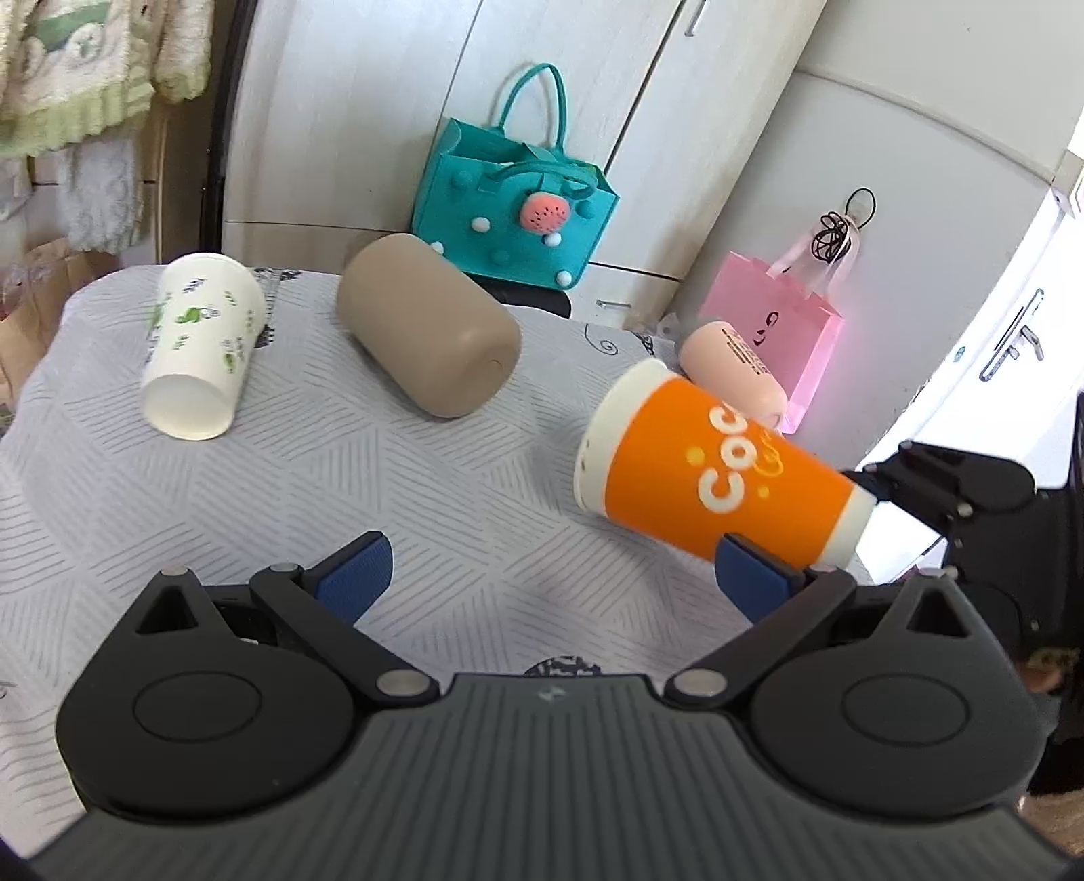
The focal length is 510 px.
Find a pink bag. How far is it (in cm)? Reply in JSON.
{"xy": [788, 322], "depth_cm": 86.6}
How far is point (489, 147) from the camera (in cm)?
72.6
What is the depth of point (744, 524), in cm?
20.8
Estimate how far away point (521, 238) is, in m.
0.752
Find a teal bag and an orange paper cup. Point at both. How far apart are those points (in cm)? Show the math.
Teal bag: pixel (509, 209), depth ≈ 70.4 cm
Orange paper cup: pixel (675, 466), depth ≈ 21.8 cm
Offset across the image ≈ 34.9 cm
Depth offset = 70.4 − 21.8 = 48.6 cm
Distance = √(offset across the image² + depth offset²) = √(34.9² + 48.6²) = 59.8 cm
